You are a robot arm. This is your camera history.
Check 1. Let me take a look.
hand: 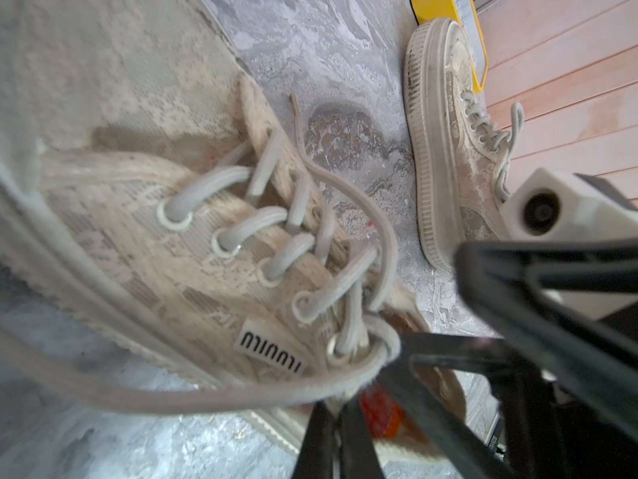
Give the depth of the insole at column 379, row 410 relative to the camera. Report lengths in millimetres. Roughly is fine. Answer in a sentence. The insole at column 379, row 410 sits 86 mm from the camera.
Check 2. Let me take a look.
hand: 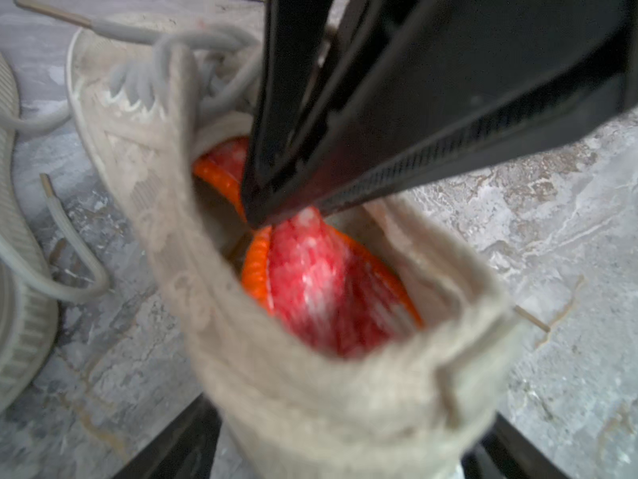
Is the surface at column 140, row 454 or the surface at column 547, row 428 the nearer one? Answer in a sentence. Comparing how far the surface at column 140, row 454 and the surface at column 547, row 428 are from the camera, the nearer is the surface at column 140, row 454.
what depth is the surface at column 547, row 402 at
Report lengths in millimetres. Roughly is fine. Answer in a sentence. The picture puts the surface at column 547, row 402 at a depth of 120 mm.
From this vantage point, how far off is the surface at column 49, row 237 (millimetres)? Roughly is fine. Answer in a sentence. Looking through the camera, the surface at column 49, row 237 is about 139 mm away.
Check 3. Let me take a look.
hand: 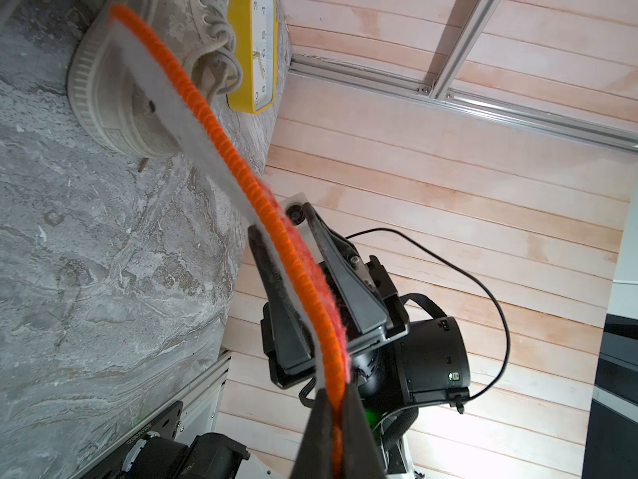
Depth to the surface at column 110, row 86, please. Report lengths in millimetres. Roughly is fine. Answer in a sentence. The distance between the camera and the surface at column 110, row 86 comes out to 213 mm.
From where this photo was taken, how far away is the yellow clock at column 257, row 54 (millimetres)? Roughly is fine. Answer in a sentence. In this image, the depth of the yellow clock at column 257, row 54 is roughly 395 mm.
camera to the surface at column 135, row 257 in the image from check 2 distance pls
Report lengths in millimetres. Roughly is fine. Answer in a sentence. The picture puts the surface at column 135, row 257 in the image from check 2 at a depth of 137 mm.
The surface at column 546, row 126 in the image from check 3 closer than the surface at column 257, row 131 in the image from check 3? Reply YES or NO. NO
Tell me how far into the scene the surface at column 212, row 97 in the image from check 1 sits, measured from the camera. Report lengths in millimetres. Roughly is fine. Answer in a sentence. In camera coordinates, the surface at column 212, row 97 in the image from check 1 has a depth of 99 mm.
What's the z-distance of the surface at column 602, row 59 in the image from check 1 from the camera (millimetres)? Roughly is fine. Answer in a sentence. From the look of it, the surface at column 602, row 59 in the image from check 1 is 442 mm from the camera.
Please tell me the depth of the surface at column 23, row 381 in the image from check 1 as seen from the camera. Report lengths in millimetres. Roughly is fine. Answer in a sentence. Measured from the camera, the surface at column 23, row 381 in the image from check 1 is 92 mm away.
